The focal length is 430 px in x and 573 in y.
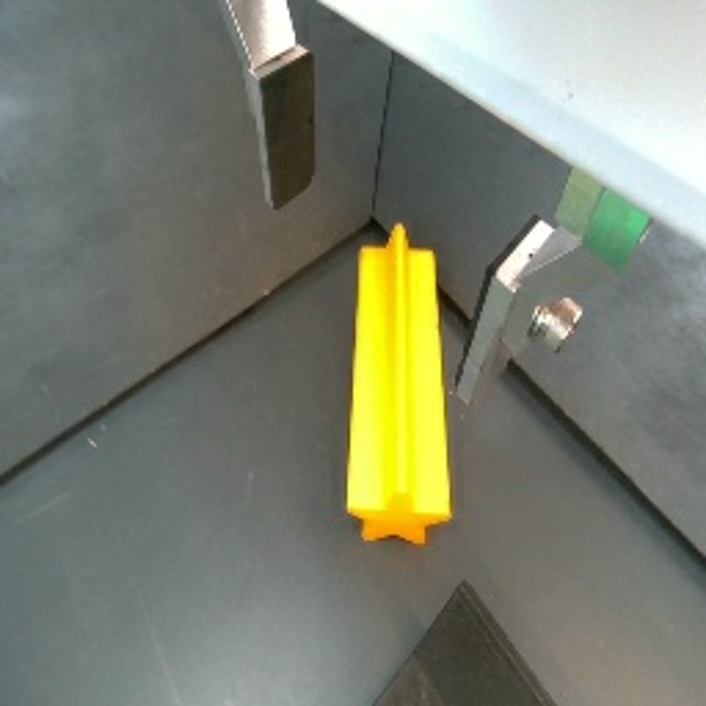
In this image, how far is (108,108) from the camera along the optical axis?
0.274 m

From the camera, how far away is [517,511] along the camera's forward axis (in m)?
0.256

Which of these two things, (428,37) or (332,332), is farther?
(332,332)

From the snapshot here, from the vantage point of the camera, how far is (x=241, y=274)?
1.046 feet

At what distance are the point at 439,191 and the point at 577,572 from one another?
0.217 meters

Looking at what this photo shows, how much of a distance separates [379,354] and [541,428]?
0.378 ft

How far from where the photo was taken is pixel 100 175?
0.898ft

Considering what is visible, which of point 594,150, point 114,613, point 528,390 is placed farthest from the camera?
point 528,390

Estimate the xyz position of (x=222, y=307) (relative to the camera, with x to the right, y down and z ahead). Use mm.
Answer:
(-89, -27, 314)

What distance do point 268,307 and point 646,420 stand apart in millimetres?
256

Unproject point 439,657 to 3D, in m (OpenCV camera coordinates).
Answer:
(0.046, 0.109, 0.206)

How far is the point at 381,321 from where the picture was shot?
10.95 inches

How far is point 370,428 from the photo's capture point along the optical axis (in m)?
0.242

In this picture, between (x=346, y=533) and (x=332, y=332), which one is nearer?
(x=346, y=533)

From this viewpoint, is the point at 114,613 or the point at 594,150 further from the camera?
the point at 114,613

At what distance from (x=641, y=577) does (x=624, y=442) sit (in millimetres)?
57

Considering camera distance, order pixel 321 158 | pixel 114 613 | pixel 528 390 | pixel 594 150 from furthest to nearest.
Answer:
pixel 321 158 → pixel 528 390 → pixel 114 613 → pixel 594 150

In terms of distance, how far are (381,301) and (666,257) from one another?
0.168 metres

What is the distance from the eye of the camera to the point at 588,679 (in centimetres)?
21.4

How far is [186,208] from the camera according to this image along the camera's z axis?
29.8 centimetres

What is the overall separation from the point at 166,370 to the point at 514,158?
27.0cm

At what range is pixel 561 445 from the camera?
276 millimetres

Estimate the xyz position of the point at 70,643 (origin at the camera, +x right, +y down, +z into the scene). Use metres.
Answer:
(-0.143, 0.113, 0.223)
